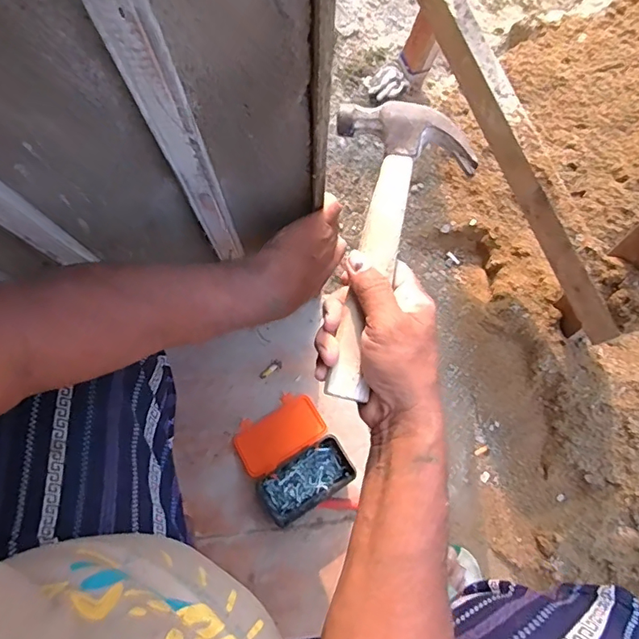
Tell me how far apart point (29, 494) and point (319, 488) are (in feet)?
1.403

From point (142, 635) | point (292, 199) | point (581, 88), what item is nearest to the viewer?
point (142, 635)

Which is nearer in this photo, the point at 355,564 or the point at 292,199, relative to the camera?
the point at 355,564

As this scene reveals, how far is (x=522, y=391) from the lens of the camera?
798 millimetres

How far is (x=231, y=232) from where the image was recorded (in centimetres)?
53.9

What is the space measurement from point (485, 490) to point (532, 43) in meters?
0.861

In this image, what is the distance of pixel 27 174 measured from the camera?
40.6 cm

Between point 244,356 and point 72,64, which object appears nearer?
point 72,64

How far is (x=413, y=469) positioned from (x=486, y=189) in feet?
2.338

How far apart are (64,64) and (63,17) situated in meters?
0.037

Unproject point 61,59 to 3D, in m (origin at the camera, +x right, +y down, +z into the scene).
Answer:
(-0.157, -0.158, 0.297)

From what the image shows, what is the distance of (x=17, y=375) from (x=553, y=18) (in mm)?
1135

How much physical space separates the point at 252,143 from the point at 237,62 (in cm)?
8.8

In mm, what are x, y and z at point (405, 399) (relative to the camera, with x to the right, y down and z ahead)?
(62, 58, 352)

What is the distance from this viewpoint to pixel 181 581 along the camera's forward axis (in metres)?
0.370

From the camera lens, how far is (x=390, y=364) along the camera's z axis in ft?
1.143

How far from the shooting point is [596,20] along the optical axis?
935 millimetres

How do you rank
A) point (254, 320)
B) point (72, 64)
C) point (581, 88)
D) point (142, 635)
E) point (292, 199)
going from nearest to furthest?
1. point (142, 635)
2. point (72, 64)
3. point (254, 320)
4. point (292, 199)
5. point (581, 88)

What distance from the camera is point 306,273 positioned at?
49.0 centimetres

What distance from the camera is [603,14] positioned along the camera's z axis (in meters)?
0.937

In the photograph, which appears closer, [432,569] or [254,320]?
[432,569]

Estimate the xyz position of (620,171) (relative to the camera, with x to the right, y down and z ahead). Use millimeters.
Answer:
(493, -242, 798)

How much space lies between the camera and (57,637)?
9.16 inches
